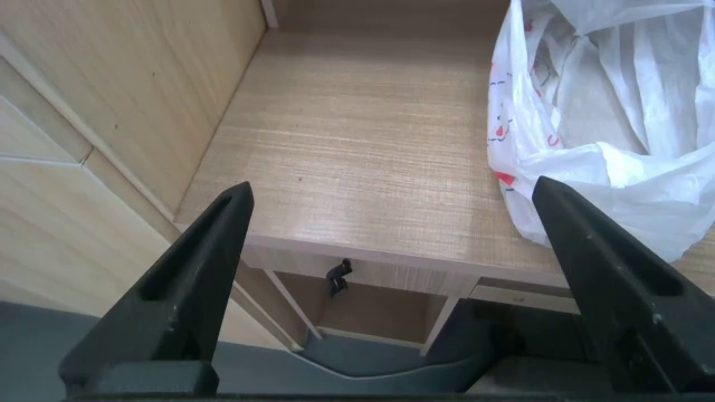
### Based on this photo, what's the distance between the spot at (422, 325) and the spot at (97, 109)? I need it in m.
0.738

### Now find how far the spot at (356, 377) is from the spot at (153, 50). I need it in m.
0.802

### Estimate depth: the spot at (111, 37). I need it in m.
0.259

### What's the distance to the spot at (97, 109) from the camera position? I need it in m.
0.255

